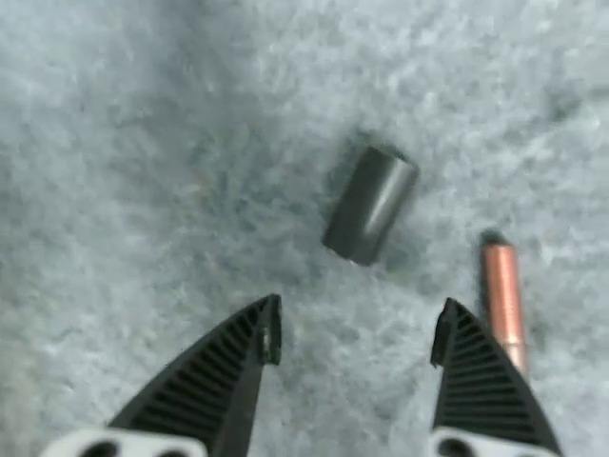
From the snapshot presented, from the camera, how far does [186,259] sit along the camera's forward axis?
0.526 ft

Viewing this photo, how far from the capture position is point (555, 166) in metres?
0.126

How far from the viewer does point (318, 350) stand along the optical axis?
0.151 m

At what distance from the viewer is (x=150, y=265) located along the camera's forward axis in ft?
0.540

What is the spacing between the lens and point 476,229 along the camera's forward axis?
0.437 feet

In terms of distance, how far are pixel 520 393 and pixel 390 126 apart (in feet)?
0.277

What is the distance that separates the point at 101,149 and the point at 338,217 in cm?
9.8

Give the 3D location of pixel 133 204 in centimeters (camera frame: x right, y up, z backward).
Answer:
(-6.9, 0.9, -16.3)

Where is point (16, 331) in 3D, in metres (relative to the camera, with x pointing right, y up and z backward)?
(-0.130, -0.044, -0.186)

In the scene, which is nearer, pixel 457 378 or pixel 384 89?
pixel 457 378

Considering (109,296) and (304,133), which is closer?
(304,133)

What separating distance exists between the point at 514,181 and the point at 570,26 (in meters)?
0.045

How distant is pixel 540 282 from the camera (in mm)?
130

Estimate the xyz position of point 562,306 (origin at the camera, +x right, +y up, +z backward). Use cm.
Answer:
(7.4, -2.3, -12.9)

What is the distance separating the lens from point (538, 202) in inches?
5.03

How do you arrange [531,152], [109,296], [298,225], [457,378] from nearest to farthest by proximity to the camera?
[457,378] → [531,152] → [298,225] → [109,296]

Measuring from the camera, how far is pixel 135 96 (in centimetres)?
15.8

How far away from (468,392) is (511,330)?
48 mm

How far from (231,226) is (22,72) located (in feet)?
0.349

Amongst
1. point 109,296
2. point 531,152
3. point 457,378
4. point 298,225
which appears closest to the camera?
point 457,378

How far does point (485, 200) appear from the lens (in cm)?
13.1

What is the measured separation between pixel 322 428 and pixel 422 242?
7.6 centimetres

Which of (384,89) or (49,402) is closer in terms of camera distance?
(384,89)
